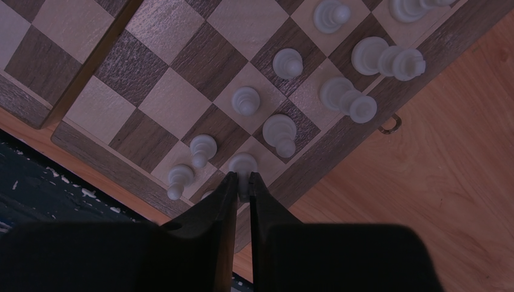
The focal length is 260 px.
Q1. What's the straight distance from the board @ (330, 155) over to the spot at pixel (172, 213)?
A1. about 11.2 cm

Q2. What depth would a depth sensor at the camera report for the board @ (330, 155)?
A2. about 16.5 cm

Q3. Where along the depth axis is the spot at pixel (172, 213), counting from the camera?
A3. about 17.7 cm

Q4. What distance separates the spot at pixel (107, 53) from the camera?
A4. about 13.5 cm

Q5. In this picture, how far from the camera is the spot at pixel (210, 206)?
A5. about 9.2 cm

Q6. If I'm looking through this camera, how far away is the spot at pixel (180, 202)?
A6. about 17.3 cm

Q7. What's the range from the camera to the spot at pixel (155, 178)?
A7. about 16.5 cm

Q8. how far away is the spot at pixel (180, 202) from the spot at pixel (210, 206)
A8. about 8.9 cm

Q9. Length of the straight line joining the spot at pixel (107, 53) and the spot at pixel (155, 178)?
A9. about 7.6 cm

